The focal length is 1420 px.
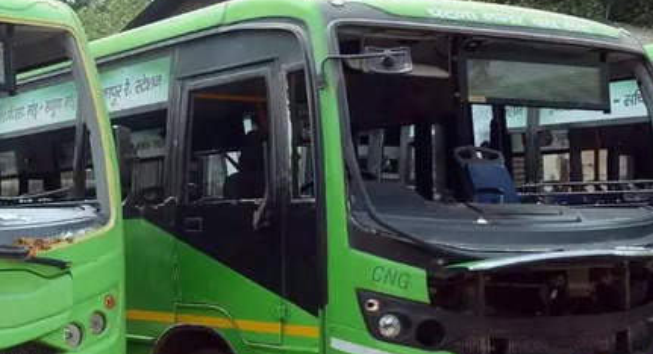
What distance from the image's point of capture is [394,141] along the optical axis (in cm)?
888

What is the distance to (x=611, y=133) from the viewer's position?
9894 millimetres

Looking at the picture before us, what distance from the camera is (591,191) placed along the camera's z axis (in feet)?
32.9

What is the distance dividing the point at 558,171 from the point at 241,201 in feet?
10.6

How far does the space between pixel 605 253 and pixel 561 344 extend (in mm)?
584

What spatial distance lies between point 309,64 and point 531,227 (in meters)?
1.46

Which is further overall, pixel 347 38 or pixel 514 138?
pixel 514 138

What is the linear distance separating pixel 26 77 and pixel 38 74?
0.27 feet

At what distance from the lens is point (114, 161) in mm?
7127

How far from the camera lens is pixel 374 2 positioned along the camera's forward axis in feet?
25.3

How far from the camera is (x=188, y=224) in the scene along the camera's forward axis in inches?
330

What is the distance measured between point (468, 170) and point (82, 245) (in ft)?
9.33

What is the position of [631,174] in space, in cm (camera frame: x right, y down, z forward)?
(196, -1, 958)

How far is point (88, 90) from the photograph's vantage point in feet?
23.5

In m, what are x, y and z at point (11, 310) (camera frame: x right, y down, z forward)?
(-1.44, 0.62, 6.40)

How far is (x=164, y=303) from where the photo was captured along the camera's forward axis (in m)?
8.51

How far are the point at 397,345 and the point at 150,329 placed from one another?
207 cm

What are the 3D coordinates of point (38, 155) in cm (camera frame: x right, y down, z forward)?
(-186, -14, 909)

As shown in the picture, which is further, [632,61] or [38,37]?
[632,61]

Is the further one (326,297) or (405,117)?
(405,117)

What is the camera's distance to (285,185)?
758 centimetres
